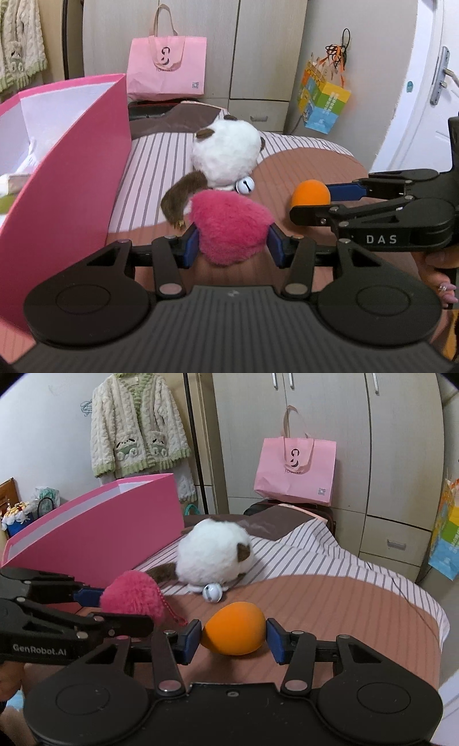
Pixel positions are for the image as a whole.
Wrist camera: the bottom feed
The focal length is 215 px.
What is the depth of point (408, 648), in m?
0.14
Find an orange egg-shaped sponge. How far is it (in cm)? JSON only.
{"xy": [234, 628], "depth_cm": 13.0}
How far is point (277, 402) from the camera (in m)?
0.67
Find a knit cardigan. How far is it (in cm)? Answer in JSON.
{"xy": [138, 428], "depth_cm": 82.6}
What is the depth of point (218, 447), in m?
1.11
